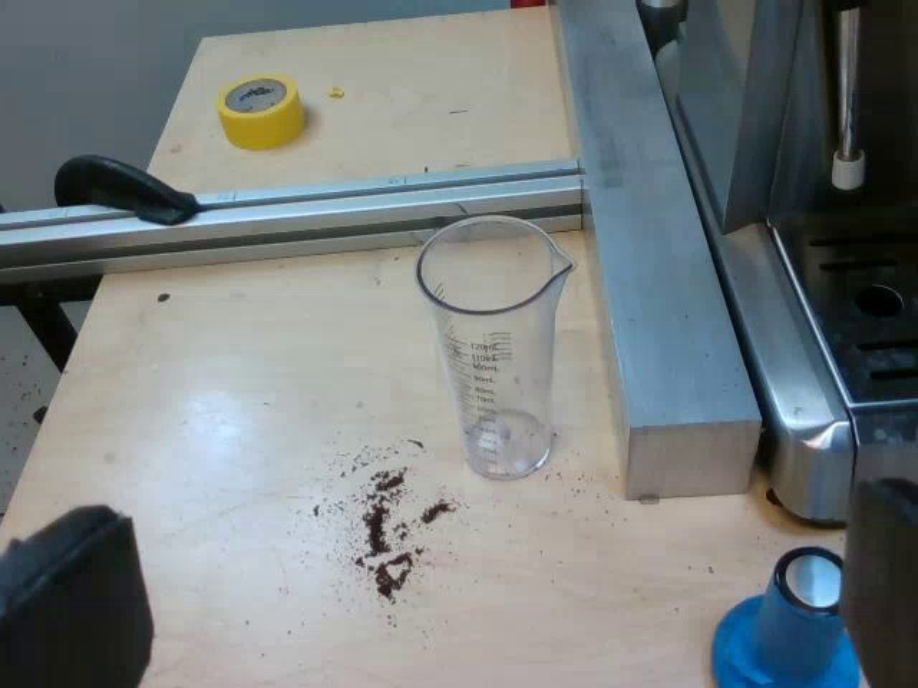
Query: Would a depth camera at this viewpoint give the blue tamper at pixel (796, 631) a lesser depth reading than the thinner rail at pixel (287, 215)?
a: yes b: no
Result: a
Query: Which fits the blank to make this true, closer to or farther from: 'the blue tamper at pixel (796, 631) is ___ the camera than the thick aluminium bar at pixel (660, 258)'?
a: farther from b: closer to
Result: b
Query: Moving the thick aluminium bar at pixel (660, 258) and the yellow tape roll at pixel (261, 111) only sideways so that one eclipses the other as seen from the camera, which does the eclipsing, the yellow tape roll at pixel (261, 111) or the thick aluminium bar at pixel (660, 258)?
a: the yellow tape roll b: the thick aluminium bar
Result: b
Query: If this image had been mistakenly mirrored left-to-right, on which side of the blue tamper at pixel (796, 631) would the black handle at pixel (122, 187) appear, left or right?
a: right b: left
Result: a
